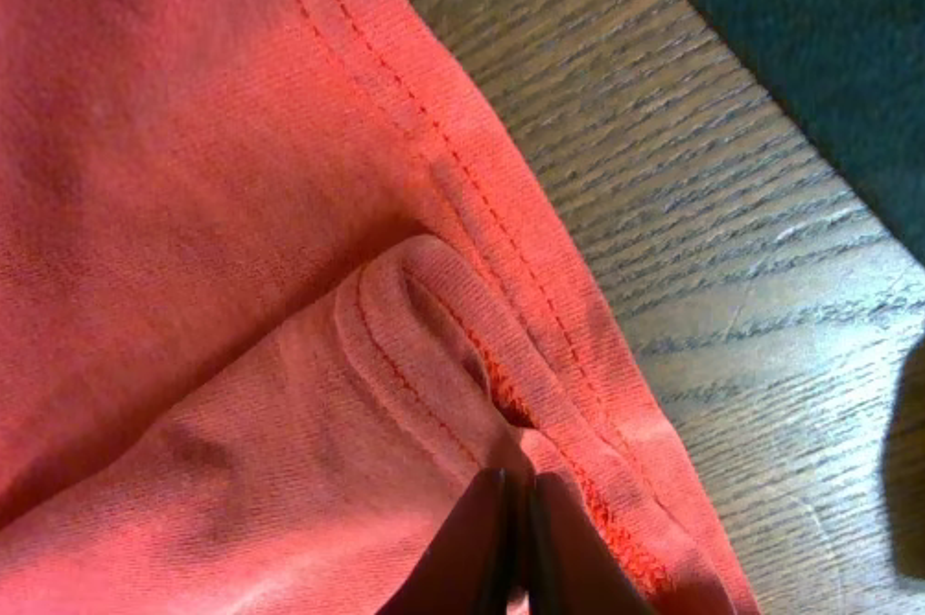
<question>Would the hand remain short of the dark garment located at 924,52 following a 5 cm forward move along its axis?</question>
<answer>No</answer>
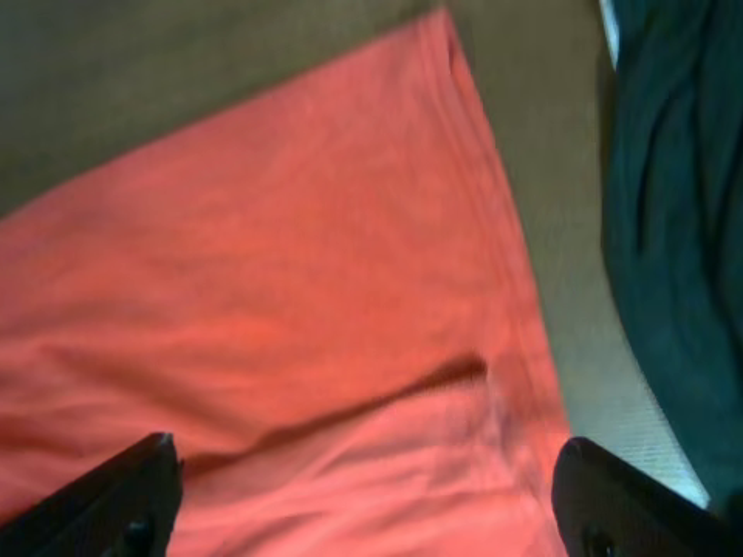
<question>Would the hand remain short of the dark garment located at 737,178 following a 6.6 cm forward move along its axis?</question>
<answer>Yes</answer>
